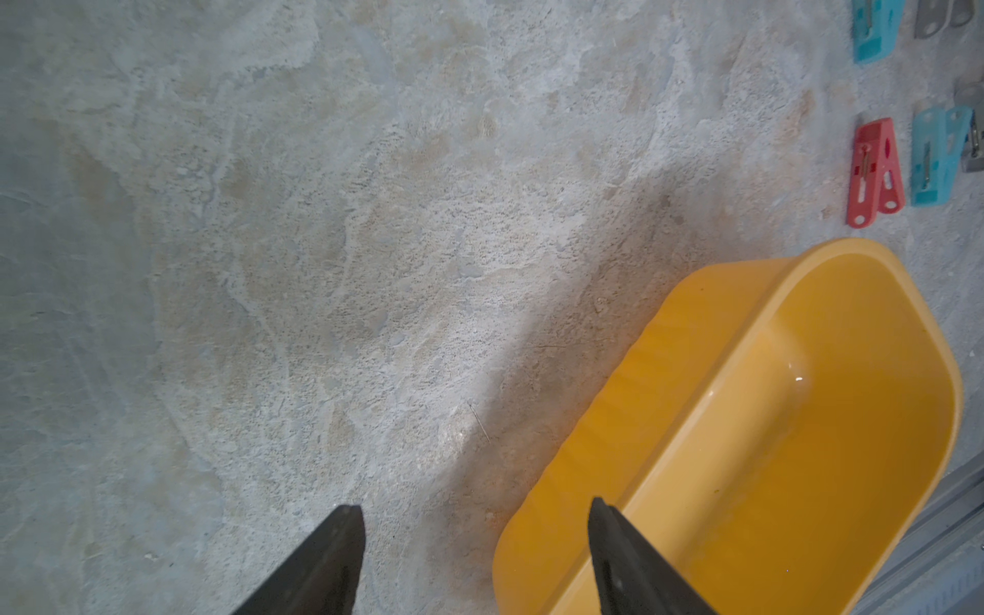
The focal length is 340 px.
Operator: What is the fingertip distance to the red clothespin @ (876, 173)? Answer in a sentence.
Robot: The straight-line distance between the gripper tips and the red clothespin @ (876, 173) is 28.9 cm.
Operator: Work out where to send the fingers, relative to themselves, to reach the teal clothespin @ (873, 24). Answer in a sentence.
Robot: The gripper-frame move from the fingertips to the teal clothespin @ (873, 24) is 21.7 cm right, 13.8 cm up and 17.7 cm forward.
